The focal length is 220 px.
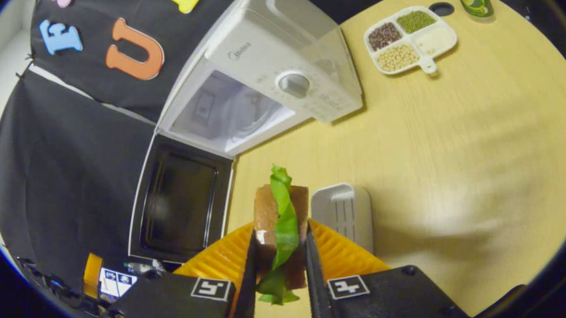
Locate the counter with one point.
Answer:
(477, 148)

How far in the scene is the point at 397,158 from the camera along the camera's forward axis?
26.3 centimetres

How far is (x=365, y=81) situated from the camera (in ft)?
1.110

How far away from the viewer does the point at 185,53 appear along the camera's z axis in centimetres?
67.0

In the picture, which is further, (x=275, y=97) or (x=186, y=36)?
(x=186, y=36)

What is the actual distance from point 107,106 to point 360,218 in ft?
4.664

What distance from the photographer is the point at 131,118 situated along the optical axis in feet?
3.381

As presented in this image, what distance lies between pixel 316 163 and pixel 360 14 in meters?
0.418

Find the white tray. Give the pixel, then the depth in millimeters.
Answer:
(343, 213), 300 millimeters

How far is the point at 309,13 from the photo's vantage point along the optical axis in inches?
11.75

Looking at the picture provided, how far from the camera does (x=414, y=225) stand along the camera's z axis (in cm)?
21.6

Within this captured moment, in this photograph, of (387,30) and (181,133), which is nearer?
(387,30)

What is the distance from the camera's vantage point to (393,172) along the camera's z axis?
26.2 cm

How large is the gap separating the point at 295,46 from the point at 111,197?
122.7 centimetres

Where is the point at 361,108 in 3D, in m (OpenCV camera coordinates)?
(0.134, -0.094, 0.334)

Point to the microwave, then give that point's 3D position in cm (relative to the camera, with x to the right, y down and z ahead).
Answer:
(271, 74), at (-1.4, -12.3, 25.6)

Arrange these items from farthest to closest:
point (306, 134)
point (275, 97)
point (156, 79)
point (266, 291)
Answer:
point (156, 79) → point (306, 134) → point (275, 97) → point (266, 291)

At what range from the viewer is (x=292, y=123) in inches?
16.91

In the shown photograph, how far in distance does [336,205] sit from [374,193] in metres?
0.063

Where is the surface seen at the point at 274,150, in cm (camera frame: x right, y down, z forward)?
(-1.9, -2.3, 48.0)

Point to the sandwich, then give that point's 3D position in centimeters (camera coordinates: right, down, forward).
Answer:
[281, 221], at (-0.1, 3.9, 11.4)
